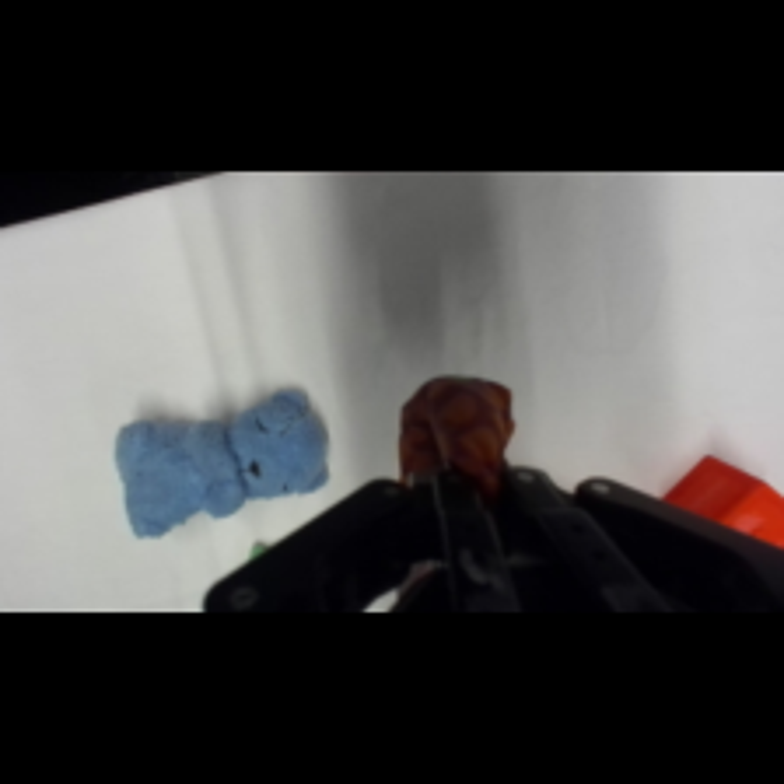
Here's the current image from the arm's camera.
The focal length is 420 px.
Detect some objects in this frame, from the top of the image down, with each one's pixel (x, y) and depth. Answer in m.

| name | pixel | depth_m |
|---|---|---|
| blue teddy bear | [173, 474] | 0.287 |
| red block | [719, 491] | 0.298 |

